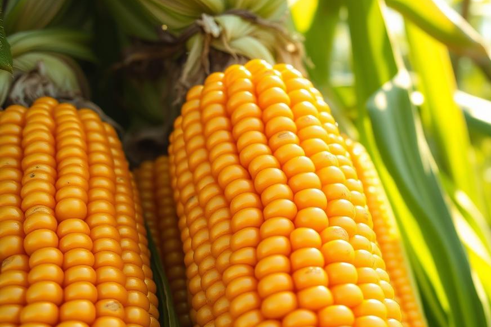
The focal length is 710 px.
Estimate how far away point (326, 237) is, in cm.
22.7
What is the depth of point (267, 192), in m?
0.233
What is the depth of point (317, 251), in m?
0.223
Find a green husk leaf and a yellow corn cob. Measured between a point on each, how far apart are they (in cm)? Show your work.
Green husk leaf: pixel (52, 42), depth ≈ 28.8 cm
Yellow corn cob: pixel (407, 294), depth ≈ 28.5 cm
Gap in the image plane ≈ 17.7 cm
Depth gap = 28.8 - 28.5 = 0.3 cm
Distance = sqrt(gap in the image plane^2 + depth gap^2) = sqrt(17.7^2 + 0.3^2) = 17.7 cm
